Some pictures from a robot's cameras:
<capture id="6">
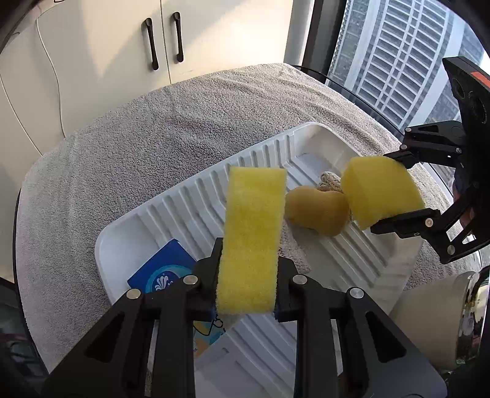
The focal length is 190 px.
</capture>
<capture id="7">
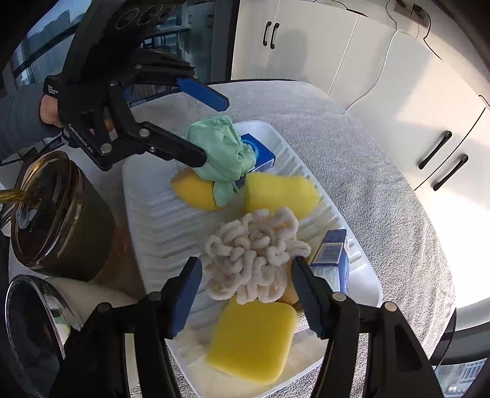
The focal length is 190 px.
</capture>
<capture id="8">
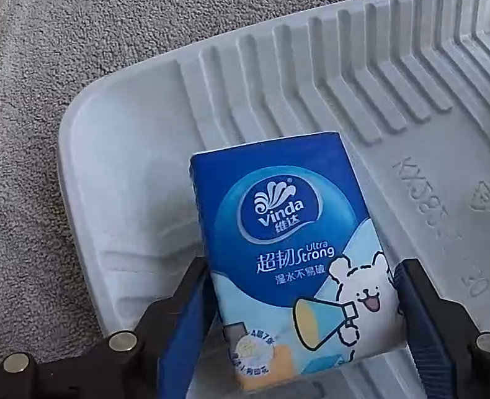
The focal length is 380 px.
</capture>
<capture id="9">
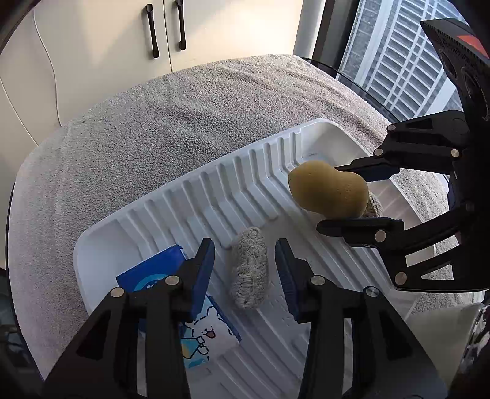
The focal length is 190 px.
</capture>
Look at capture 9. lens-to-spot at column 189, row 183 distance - 0.131 m.
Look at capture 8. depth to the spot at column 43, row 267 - 0.138 m.
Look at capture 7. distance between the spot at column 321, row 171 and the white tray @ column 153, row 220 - 0.226 m.
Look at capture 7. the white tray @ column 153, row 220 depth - 0.182 m.
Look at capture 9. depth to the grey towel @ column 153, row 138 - 0.189 m.
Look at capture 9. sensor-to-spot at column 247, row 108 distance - 0.222 m.
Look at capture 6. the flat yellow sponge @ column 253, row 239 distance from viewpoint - 0.076 m.
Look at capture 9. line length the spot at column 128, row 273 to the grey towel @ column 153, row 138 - 0.149 m.
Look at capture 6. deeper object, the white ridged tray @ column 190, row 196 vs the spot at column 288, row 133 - The spot at column 288, row 133.
